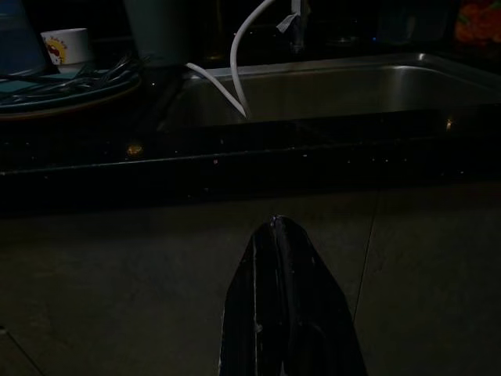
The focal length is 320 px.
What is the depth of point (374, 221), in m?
0.337
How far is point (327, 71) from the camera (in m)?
0.679
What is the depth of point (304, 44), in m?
0.704
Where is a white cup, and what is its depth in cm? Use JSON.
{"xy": [68, 46], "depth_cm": 61.2}
